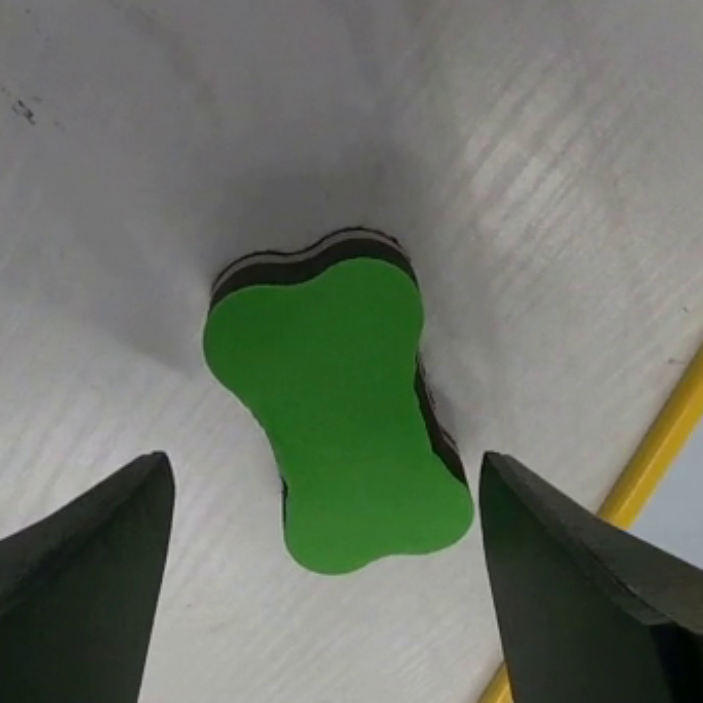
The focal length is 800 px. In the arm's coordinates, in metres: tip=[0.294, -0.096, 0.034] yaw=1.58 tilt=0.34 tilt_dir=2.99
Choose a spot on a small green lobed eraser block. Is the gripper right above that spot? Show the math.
Small green lobed eraser block: pixel (311, 334)
Spot straight below the gripper: (319, 444)
Offset right in the picture ≈ -0.002 m
Offset up in the picture ≈ 0.024 m
Picture right, in the arm's axes = (cos(yaw), sin(yaw)) = (cos(1.58), sin(1.58)) = (-0.009, 1.000)
Picture up, in the arm's axes = (-sin(yaw), cos(yaw)) = (-1.000, -0.009)
Move = offset right × picture right + offset up × picture up = -0.002 × (-0.009, 1.000) + 0.024 × (-1.000, -0.009) = (-0.024, -0.002) m
Goal = tip + move = (0.294, -0.096) + (-0.024, -0.002) = (0.270, -0.098) m
Length of the move = √((-0.024)² + (-0.002)²) = 0.024 m
Lined up (within 0.02 m)? 0.024 ≥ 0.02, so no
